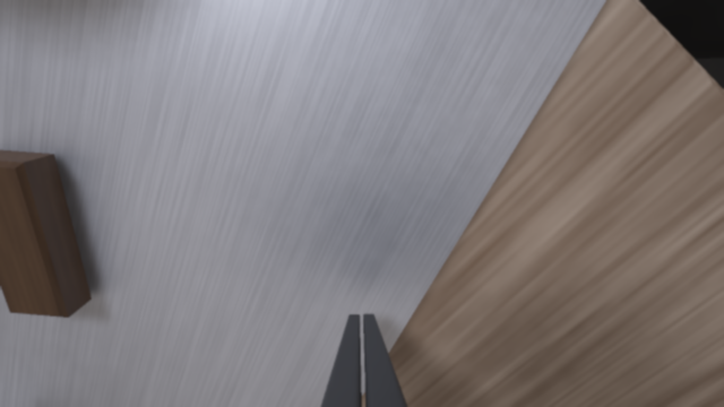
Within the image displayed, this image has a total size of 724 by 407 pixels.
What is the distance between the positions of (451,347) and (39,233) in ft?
0.481

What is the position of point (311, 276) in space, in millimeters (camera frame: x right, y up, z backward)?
(-18, -26, -129)

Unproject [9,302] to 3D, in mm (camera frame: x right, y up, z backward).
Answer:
(-120, -34, -123)

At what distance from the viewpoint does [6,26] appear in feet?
0.340

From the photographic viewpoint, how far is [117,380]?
15.3 centimetres

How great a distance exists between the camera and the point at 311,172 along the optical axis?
0.377 feet

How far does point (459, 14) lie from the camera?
97mm

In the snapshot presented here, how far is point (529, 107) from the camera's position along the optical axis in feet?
0.342

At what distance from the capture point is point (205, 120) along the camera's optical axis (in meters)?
0.111

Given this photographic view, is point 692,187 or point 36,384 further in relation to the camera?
point 36,384

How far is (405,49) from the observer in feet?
0.329

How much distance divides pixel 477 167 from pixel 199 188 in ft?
0.295

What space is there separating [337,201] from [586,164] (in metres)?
0.079

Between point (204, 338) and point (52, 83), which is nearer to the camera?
point (52, 83)

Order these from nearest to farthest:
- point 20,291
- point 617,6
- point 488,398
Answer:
point 617,6, point 20,291, point 488,398

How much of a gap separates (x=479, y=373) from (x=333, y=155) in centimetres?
10.5

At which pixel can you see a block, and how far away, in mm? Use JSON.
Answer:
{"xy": [37, 239], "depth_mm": 113}

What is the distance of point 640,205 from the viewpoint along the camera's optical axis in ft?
0.379
